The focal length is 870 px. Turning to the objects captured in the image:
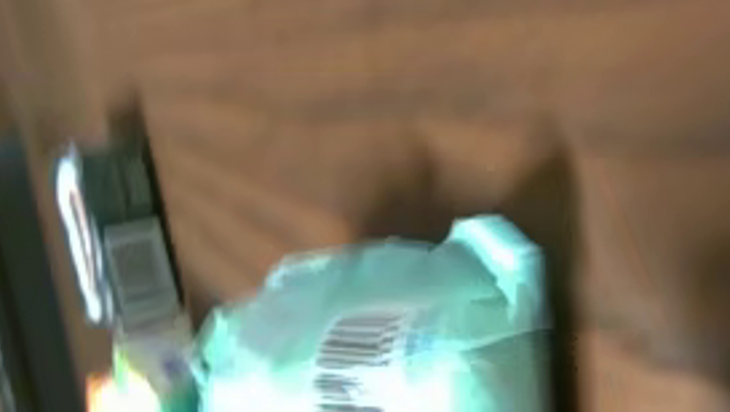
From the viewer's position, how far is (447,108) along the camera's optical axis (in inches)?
5.24

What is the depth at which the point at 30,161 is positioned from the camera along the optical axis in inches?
23.85

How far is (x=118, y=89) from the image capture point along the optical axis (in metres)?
0.327

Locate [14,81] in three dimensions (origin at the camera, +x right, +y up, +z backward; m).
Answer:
(-0.229, 0.080, -0.595)

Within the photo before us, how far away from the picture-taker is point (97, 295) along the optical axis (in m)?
0.315

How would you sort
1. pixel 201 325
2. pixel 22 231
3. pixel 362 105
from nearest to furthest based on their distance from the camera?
pixel 362 105 → pixel 201 325 → pixel 22 231

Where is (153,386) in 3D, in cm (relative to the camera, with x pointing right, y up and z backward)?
(-6.2, -5.3, -25.6)

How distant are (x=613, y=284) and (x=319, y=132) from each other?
0.277 feet

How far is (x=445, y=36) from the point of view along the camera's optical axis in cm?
13.0

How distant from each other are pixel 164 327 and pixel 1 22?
365 millimetres

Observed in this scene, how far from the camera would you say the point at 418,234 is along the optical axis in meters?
0.148

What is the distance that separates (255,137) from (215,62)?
0.027m

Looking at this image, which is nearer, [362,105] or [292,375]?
[292,375]

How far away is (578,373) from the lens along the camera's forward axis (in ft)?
0.379

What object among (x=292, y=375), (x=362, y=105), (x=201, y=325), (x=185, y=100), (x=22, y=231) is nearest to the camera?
(x=292, y=375)

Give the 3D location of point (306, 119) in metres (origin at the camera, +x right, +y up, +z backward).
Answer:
(-0.012, 0.017, -0.180)

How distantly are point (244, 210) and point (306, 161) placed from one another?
0.157 ft

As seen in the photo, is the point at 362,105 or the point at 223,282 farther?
the point at 223,282

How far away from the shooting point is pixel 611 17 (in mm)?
99

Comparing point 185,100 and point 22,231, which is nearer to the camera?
point 185,100

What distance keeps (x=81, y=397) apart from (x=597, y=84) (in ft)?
2.048

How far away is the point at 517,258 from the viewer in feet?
0.382

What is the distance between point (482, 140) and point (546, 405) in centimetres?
3.9
